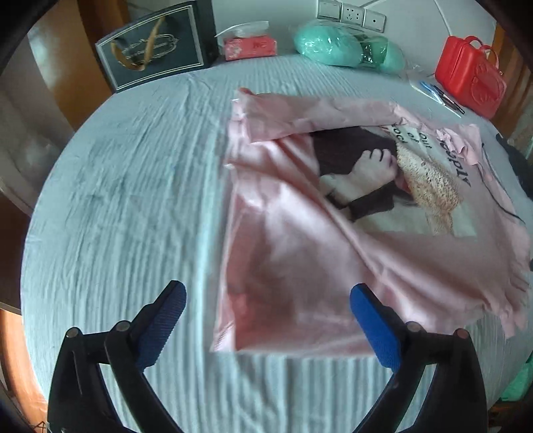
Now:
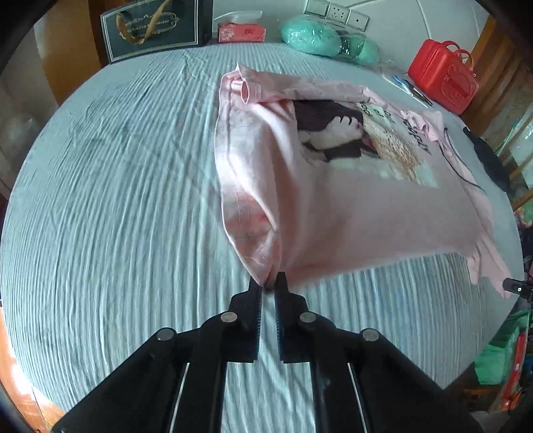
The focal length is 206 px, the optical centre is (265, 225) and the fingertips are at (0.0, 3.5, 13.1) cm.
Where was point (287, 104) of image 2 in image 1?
[305, 138]
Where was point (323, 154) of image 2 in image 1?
[349, 209]
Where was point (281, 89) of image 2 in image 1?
[293, 120]
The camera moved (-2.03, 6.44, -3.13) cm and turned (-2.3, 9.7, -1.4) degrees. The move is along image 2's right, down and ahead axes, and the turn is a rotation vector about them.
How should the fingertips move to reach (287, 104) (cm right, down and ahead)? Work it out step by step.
In image 1: (305, 138)
Lens distortion: too large to triangulate
Estimated depth ≈ 21.5 cm
Right of the camera ≈ 2.7 cm
Down from the camera ≈ -14.6 cm
Offset = (right, down, depth) - fingertips = (2.7, -14.6, 21.5) - (0.0, 3.5, 13.1) = (2.7, -18.1, 8.4) cm
Would closing now pinch that exact spot? no
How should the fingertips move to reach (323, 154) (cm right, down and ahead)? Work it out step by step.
In image 1: (349, 209)
Lens distortion: too large to triangulate
Estimated depth ≈ 20.6 cm
Right of the camera ≈ 6.2 cm
Down from the camera ≈ -7.7 cm
Offset = (right, down, depth) - fingertips = (6.2, -7.7, 20.6) - (0.0, 3.5, 13.1) = (6.2, -11.2, 7.5) cm
Would closing now pinch that exact spot? no
